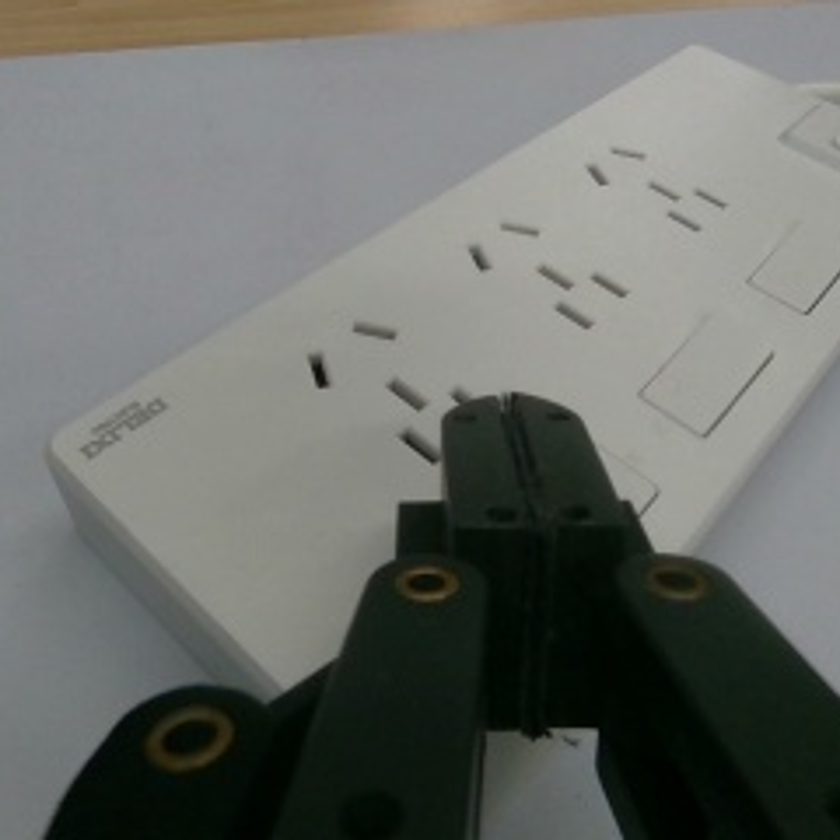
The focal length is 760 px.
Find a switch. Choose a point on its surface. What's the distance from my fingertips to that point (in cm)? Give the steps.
Where the fingertips would meet: at (492, 470), depth ≈ 11.4 cm
Switch: at (708, 376), depth ≈ 14.1 cm
Forward = object depth − fingertip depth = 14.1 − 11.4 = 2.7 cm
Right of the fingertips ≈ 4.2 cm
Down from the fingertips ≈ -1.6 cm
Distance = √(forward² + right² + down²) = √(2.7² + 4.2² + (-1.6)²) = 5.2 cm
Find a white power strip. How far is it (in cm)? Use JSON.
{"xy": [642, 278], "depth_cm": 15.6}
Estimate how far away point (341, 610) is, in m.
0.105
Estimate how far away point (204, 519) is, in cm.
11.3
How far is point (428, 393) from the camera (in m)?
0.132
